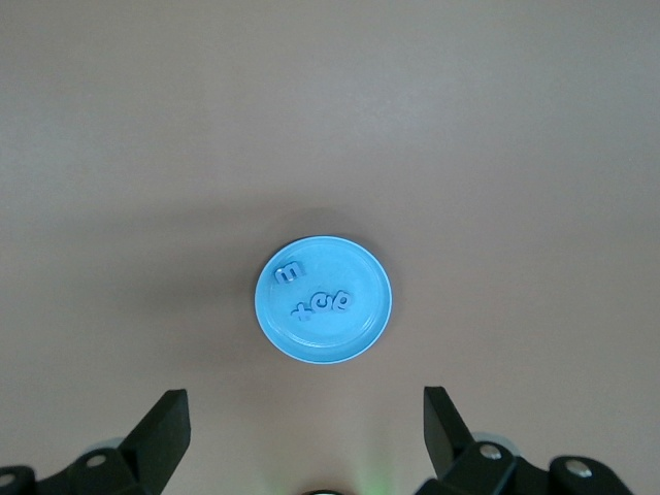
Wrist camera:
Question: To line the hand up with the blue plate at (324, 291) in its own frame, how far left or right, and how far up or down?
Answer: 3 millimeters to the right, 52 millimeters down

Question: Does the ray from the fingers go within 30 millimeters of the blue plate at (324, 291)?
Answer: Nope

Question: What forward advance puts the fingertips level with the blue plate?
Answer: 426 millimeters

